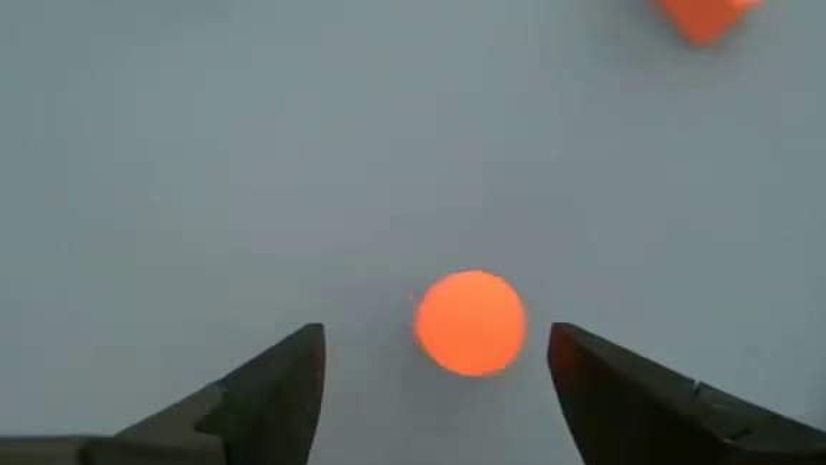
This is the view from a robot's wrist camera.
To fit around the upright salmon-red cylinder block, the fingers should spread 31 millimeters.
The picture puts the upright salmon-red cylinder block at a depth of 129 millimeters.
